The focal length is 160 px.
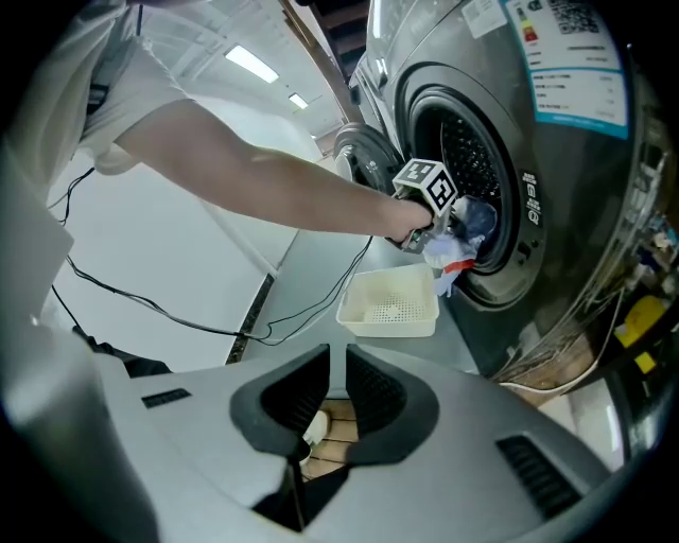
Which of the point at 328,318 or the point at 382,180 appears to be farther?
the point at 328,318

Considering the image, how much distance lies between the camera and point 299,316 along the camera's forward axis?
2.978ft

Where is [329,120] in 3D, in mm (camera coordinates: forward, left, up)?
(3006, 253, 3568)

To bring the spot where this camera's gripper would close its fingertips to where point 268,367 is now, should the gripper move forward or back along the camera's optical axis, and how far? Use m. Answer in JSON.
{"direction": "back", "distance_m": 0.035}

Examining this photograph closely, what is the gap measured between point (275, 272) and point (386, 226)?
1.356m

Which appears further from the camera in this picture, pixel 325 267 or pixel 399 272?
pixel 325 267

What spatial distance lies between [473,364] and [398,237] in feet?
1.588

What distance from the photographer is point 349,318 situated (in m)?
0.638

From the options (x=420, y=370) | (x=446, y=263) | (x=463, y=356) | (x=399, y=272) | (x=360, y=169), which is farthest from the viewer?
(x=399, y=272)

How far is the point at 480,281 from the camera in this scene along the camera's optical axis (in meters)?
0.341

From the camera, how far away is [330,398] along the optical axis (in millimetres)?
509

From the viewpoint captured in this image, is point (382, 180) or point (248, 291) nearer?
point (382, 180)

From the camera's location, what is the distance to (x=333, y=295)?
2.980 ft

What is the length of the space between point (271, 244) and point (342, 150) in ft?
3.973

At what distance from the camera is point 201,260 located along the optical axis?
822 millimetres

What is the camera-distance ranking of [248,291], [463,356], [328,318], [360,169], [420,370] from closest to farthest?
[420,370] < [463,356] < [360,169] < [328,318] < [248,291]

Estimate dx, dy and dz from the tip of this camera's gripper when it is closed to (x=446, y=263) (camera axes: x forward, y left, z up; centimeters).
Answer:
(20.8, -23.9, 6.7)

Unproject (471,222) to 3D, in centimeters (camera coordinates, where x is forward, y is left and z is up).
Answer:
(28.7, -28.9, 10.5)

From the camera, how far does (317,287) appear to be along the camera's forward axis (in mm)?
1038

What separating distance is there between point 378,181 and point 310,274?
2.803 ft

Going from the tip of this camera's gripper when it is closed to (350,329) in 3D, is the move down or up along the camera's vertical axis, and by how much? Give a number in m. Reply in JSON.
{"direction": "down", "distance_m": 0.176}

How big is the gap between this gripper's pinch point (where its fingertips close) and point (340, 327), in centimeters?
65.2

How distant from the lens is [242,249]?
3.791 ft

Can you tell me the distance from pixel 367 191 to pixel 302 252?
142.8cm

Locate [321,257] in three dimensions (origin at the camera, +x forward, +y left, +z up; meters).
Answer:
(1.332, 0.151, 0.106)

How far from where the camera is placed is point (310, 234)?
6.185 feet

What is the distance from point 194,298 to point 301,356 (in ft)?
3.437
